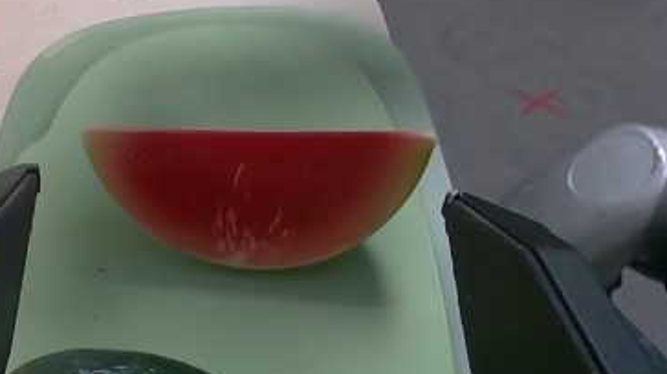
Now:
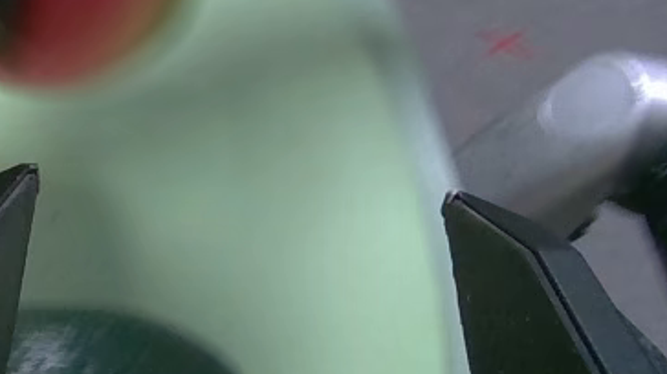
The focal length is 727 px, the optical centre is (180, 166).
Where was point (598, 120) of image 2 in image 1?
[620, 187]
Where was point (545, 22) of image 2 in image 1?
[580, 82]
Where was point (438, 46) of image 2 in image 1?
[472, 104]
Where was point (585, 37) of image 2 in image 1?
[621, 98]
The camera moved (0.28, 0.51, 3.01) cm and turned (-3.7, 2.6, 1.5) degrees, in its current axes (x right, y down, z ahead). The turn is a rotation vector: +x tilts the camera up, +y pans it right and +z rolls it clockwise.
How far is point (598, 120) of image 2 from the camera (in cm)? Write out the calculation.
Match in image 1: (620, 187)
Lens distortion: small
Without the rotation = (620, 187) rotated by (3.7, -2.6, -1.5) degrees = (576, 129)
Parallax in x = 576 - 598 = -22 px
Pixels from centre = 576 - 180 = 396 px
Depth = (focal length * move right - pixels from centre * move ahead) / parallax = (727 * 0.28 - 396 * 3.01) / (-22) = (203.56 - 1191.96) / (-22) = -988.4 / (-22) = 44.9 cm
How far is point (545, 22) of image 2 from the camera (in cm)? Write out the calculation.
Match in image 1: (580, 82)
Lens distortion: small
Without the rotation = (580, 82) rotated by (3.7, -2.6, -1.5) degrees = (539, 27)
Parallax in x = 539 - 545 = -6 px, too small to triangulate
Depth by eye ≈ 140.0 cm
